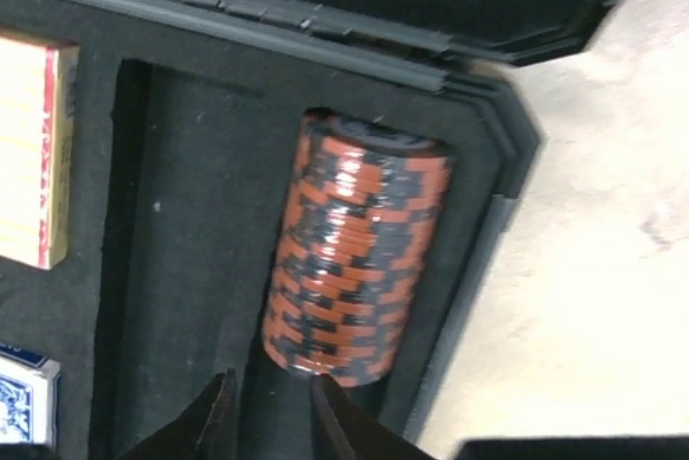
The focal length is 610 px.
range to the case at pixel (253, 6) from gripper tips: 9.0cm
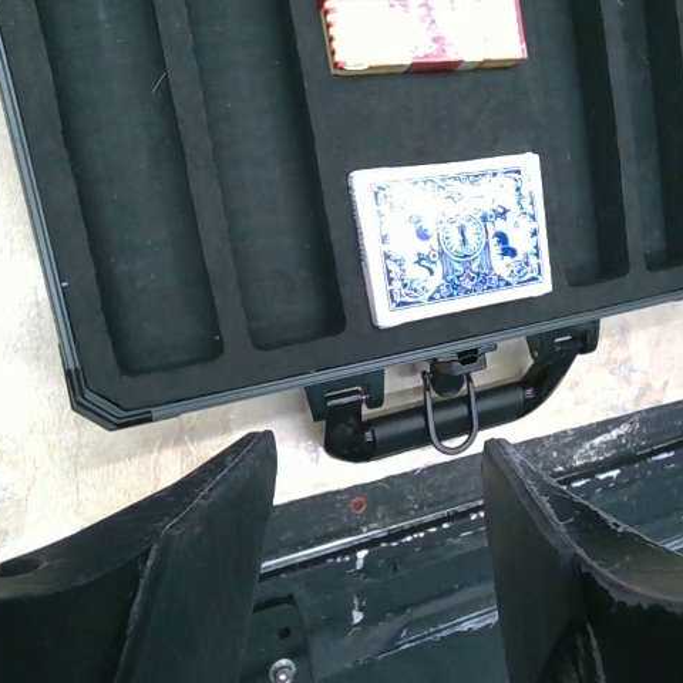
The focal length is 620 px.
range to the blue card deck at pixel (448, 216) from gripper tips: 15.0cm
